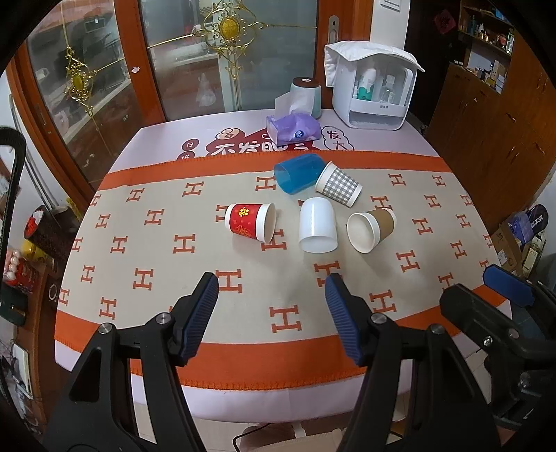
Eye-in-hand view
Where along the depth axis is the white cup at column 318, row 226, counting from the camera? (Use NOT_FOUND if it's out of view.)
35.6 cm
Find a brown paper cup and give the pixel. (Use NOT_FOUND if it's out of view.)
column 371, row 227
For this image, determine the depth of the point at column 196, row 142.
62.0 cm
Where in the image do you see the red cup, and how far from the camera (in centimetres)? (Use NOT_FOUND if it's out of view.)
column 250, row 223, 36.4 cm
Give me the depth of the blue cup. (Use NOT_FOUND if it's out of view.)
44.7 cm
